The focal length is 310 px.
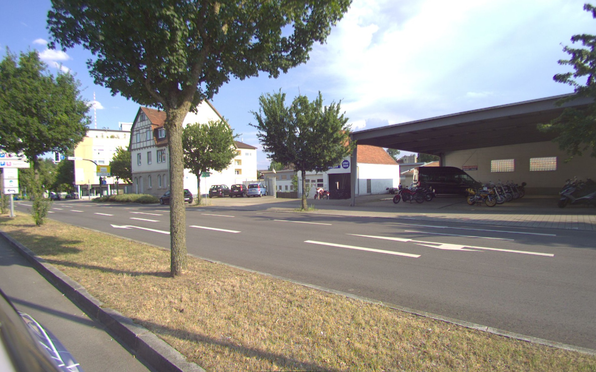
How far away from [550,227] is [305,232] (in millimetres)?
8254

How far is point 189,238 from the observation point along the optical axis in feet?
30.9

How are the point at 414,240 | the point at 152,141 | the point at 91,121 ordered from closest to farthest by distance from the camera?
1. the point at 414,240
2. the point at 91,121
3. the point at 152,141

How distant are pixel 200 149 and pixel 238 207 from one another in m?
5.65

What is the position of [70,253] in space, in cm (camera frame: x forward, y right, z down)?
(669, -481, 144)

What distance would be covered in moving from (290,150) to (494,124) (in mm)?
12520

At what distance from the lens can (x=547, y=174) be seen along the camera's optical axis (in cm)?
2903

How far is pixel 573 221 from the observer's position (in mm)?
11278

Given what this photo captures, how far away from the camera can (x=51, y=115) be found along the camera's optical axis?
10.5 m

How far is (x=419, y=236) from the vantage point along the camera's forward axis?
8.99 metres

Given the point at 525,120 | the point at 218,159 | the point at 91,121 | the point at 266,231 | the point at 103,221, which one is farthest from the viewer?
the point at 218,159

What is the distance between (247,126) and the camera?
19.5 m

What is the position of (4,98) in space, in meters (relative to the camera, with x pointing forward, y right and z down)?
(10.26, -9.58, -2.78)

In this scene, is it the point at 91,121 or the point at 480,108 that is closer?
the point at 91,121

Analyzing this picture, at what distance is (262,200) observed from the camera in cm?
3219

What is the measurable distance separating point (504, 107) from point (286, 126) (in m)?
11.4

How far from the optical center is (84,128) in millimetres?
12634

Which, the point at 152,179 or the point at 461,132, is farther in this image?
the point at 152,179

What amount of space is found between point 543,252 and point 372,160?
29.7 meters

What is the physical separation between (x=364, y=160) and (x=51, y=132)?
1126 inches

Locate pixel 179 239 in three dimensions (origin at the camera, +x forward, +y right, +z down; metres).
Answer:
(9.38, -3.46, 1.59)

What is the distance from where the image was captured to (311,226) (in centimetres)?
1187

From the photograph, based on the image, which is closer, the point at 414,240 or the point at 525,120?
the point at 414,240
